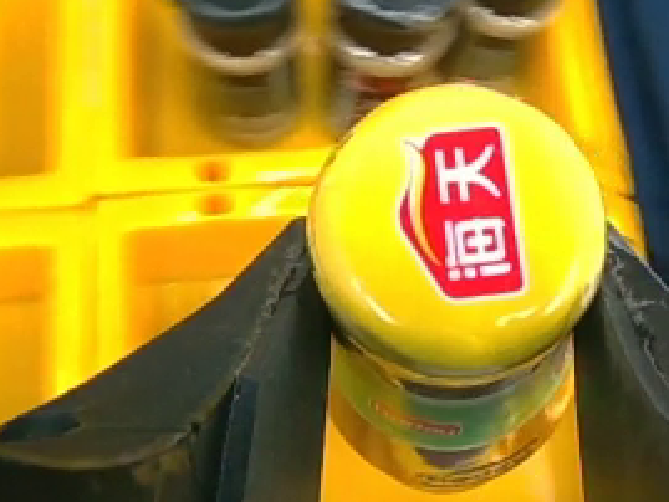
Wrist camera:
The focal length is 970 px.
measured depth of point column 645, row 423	0.083 metres
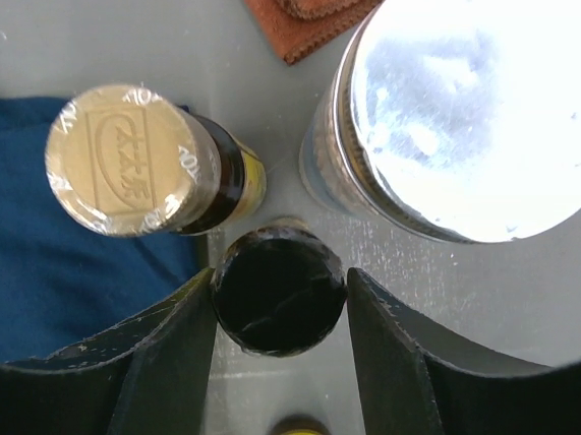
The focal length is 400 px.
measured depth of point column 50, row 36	0.217 metres
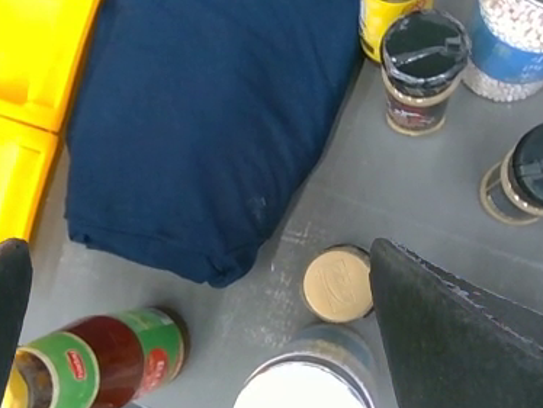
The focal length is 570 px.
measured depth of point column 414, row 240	0.374 metres
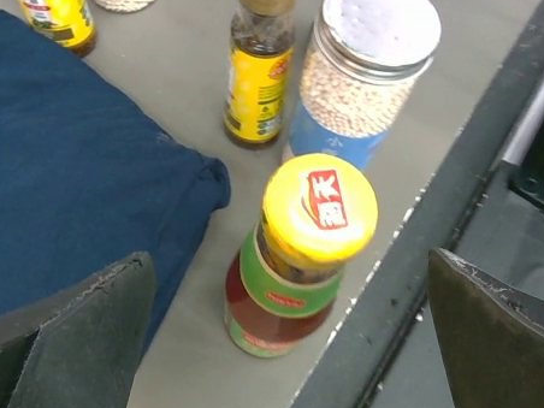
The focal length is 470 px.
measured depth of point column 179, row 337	0.294 metres
